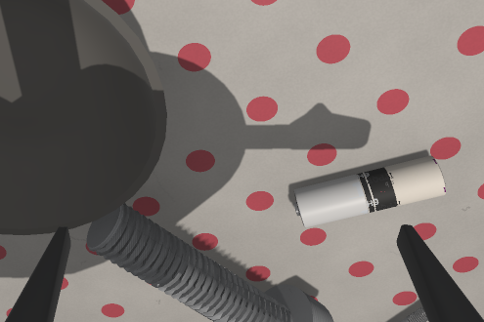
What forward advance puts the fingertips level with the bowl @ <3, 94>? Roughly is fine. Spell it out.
Five centimetres.
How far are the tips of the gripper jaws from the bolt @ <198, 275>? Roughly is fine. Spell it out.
Seven centimetres.
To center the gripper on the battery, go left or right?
Right.
